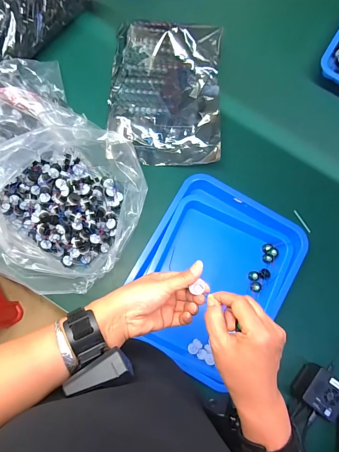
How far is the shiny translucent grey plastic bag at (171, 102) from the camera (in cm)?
63.1
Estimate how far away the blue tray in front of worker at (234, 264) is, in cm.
58.5
